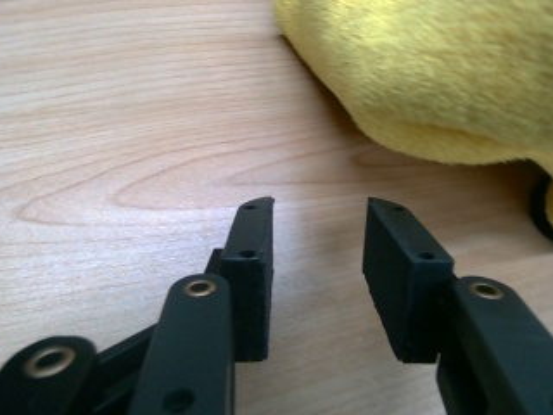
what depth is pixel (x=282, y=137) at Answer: 17.2 cm
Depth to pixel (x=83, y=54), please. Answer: 16.7 cm
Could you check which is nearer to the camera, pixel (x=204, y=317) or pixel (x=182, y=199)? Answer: Pixel (x=204, y=317)
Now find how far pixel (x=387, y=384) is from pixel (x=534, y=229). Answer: 10.9 cm
